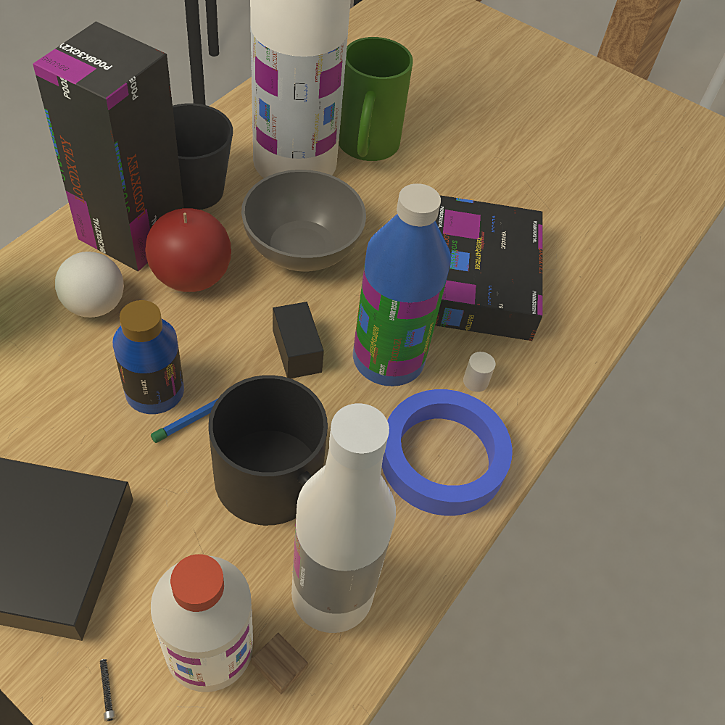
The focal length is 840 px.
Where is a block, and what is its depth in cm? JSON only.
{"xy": [297, 340], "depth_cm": 71.1}
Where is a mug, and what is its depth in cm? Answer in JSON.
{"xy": [266, 442], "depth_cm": 68.3}
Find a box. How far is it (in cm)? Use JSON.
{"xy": [491, 268], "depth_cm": 77.3}
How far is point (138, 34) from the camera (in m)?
2.31
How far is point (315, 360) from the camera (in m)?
0.71
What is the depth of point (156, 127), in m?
0.70
